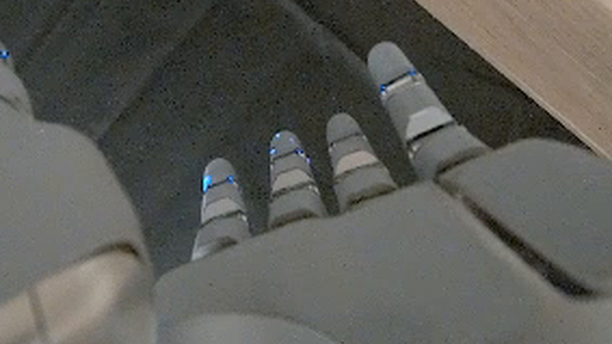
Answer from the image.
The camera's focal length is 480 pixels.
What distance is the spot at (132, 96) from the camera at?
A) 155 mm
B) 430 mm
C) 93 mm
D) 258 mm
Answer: B
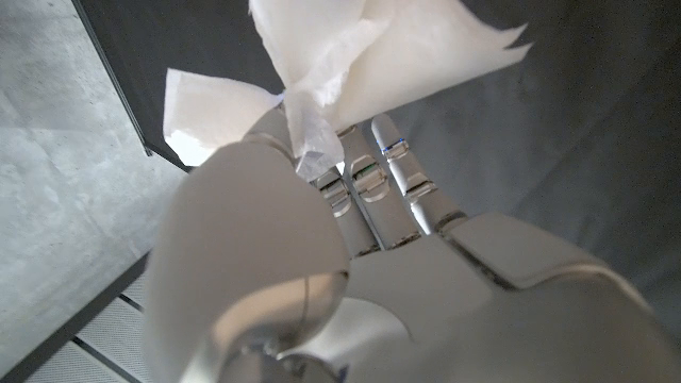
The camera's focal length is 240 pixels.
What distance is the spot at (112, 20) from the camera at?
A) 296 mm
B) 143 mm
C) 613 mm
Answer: C
